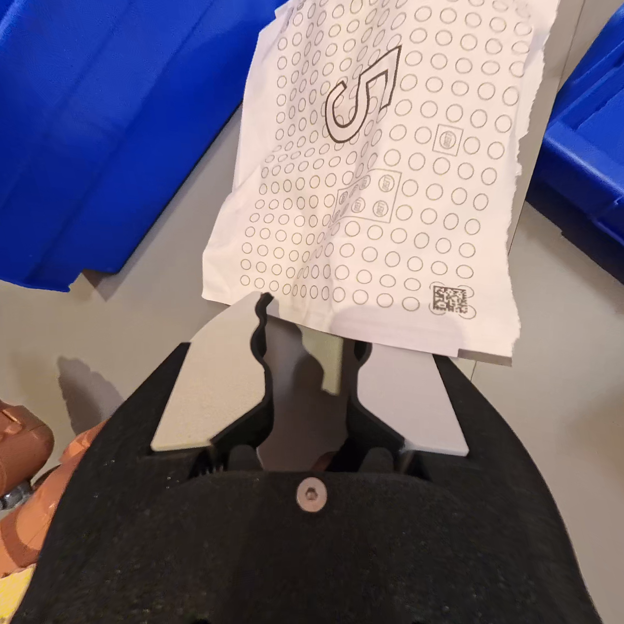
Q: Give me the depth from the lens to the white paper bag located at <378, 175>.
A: ~9.4 cm.
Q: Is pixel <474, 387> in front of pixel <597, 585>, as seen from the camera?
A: Yes.
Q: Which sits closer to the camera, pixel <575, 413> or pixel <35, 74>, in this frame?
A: Pixel <35, 74>.
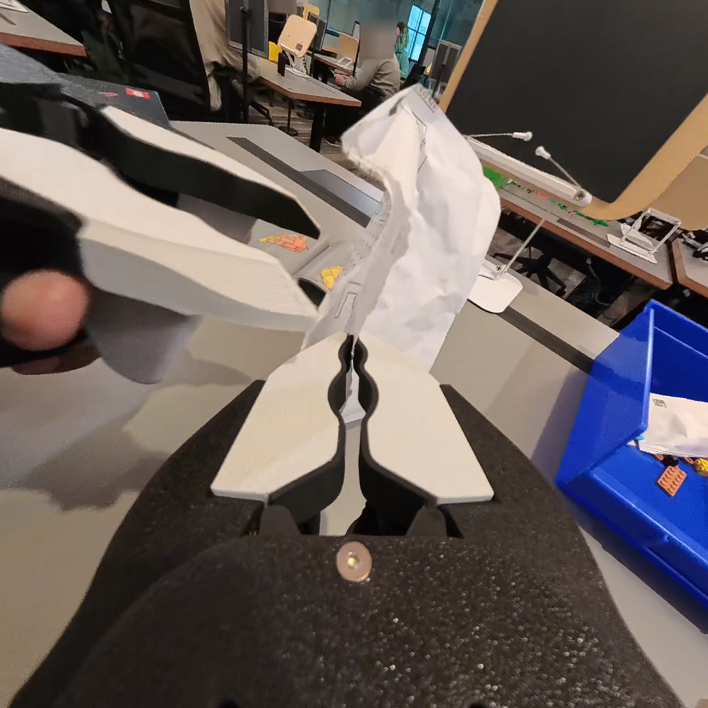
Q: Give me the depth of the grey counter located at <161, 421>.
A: ~22.7 cm.
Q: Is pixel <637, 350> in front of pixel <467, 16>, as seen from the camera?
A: Yes.
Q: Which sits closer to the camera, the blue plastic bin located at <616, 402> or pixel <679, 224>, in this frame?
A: The blue plastic bin located at <616, 402>.
